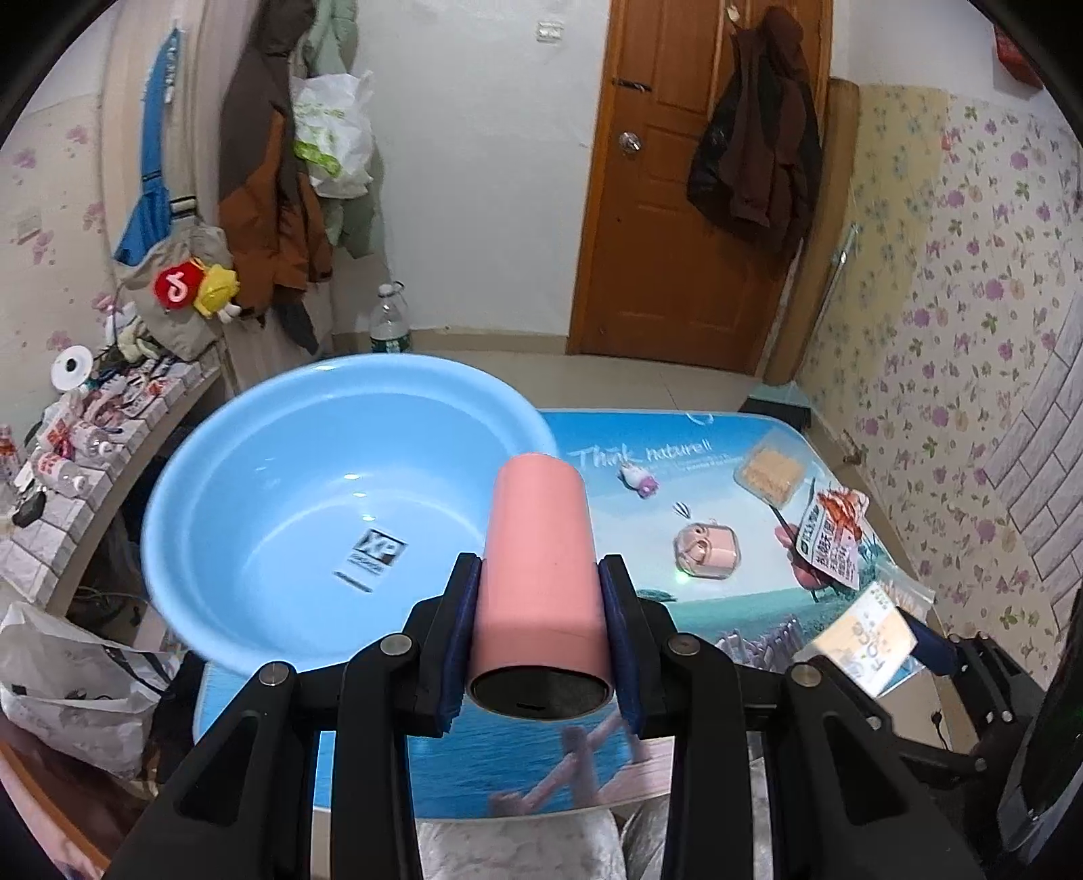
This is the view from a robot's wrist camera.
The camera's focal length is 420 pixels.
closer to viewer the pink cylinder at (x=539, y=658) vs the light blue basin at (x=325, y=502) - the pink cylinder
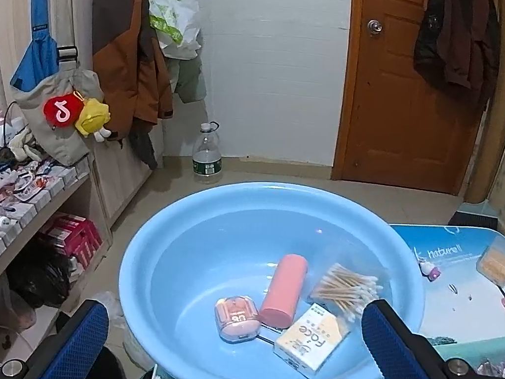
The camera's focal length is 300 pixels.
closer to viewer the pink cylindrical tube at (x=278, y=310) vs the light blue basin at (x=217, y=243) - the pink cylindrical tube
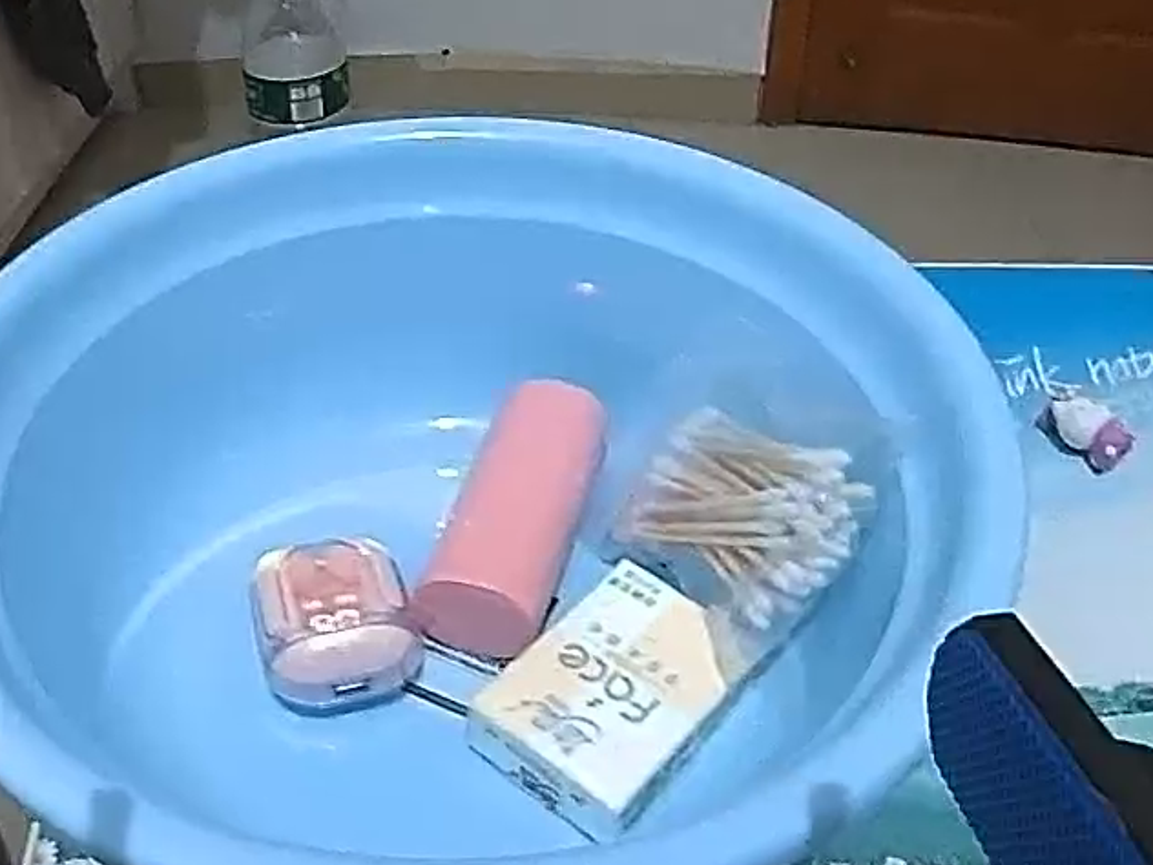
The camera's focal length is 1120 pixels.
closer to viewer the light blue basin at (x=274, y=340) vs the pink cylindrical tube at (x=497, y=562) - the pink cylindrical tube
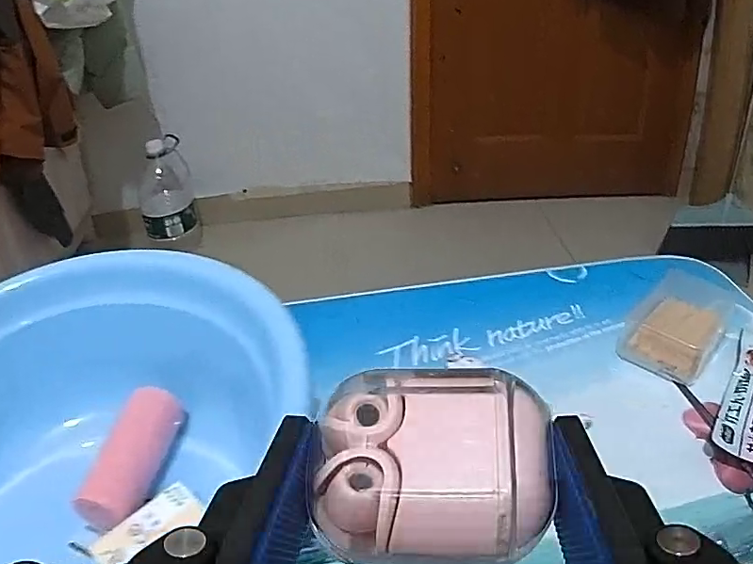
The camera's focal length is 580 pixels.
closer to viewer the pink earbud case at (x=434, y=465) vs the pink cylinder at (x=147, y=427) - the pink earbud case
